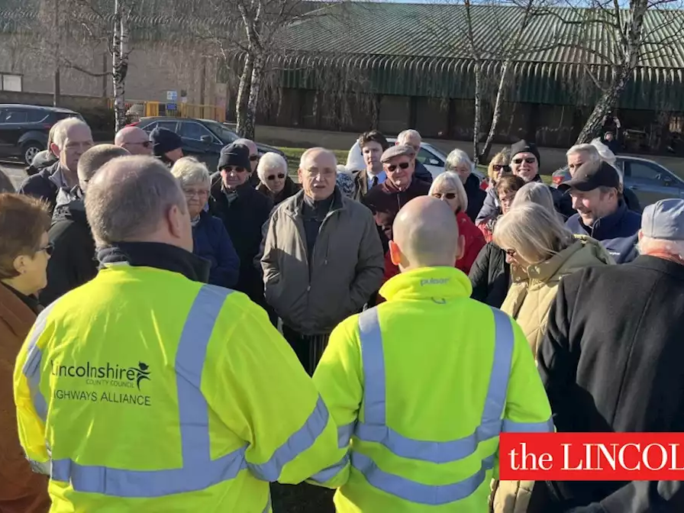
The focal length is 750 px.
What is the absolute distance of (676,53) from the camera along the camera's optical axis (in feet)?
84.9

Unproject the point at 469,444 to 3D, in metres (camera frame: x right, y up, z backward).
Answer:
(0.41, -0.61, -2.43)

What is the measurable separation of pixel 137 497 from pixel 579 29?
28.1m

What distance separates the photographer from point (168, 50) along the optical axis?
28.3 m

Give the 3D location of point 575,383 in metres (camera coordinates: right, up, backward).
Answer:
(0.91, -0.50, -2.93)

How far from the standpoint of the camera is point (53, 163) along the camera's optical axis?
539cm

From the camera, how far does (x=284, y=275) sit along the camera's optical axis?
4728 mm

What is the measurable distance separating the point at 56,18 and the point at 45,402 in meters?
26.4

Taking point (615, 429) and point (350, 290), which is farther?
point (350, 290)

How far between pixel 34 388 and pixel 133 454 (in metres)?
0.38

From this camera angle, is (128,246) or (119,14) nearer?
(128,246)

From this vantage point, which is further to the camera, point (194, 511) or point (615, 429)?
point (615, 429)

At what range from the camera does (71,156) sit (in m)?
4.68

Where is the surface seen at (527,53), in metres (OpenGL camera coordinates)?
(6.20, 6.79, -25.13)

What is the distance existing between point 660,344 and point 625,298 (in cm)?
20

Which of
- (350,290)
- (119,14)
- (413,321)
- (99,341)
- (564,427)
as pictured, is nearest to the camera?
(99,341)

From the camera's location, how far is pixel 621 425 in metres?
2.75

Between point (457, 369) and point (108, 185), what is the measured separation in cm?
121

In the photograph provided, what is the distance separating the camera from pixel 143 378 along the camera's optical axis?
190 centimetres

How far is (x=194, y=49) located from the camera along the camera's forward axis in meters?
26.5

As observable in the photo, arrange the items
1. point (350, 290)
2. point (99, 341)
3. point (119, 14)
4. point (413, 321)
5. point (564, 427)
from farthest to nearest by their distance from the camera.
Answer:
point (119, 14) → point (350, 290) → point (564, 427) → point (413, 321) → point (99, 341)

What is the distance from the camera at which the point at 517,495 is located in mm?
2907

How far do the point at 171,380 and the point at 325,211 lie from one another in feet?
9.70
